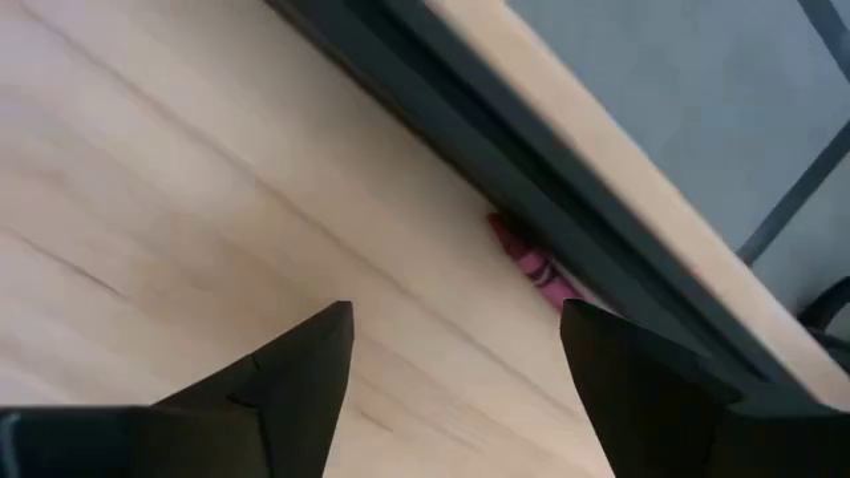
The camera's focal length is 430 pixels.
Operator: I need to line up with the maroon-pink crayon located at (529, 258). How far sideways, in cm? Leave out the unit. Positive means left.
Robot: -2.0
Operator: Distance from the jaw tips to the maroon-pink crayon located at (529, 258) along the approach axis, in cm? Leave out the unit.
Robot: 1.8
